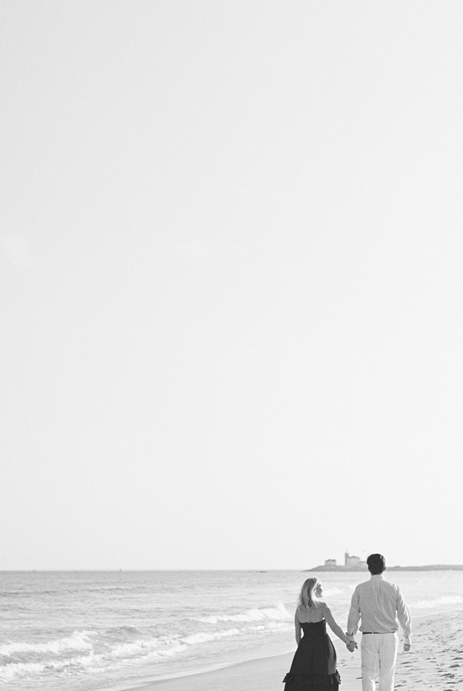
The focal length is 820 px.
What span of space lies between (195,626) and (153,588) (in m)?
45.6

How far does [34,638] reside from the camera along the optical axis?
27.1m

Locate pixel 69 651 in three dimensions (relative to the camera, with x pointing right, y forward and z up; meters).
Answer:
(-4.81, 24.03, -9.13)

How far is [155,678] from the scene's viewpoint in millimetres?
17814

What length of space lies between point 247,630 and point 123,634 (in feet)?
20.2

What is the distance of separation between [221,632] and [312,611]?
23563mm

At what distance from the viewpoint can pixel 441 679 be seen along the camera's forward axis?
41.3 ft

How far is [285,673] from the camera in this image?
16.8 m

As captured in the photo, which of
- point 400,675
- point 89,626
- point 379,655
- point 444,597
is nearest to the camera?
point 379,655

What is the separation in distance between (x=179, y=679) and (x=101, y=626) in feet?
50.9

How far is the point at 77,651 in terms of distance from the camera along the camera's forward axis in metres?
24.0

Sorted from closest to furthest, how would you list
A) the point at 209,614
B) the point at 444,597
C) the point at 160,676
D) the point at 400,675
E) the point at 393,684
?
the point at 393,684
the point at 400,675
the point at 160,676
the point at 209,614
the point at 444,597

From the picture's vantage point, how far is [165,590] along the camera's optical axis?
236ft

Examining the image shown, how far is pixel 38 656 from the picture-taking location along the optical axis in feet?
74.4

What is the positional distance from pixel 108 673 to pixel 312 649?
40.1ft

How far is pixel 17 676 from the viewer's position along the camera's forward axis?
63.6 ft

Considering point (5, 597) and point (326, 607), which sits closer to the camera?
point (326, 607)

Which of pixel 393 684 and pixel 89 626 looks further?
pixel 89 626

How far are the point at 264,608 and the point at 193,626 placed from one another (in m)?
12.0

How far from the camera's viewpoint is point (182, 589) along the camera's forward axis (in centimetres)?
7823

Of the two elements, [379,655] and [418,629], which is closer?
[379,655]

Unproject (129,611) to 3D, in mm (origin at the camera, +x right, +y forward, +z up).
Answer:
(-5249, 41554, -13685)

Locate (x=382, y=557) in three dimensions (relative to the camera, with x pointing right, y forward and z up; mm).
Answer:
(1661, 9048, -2360)
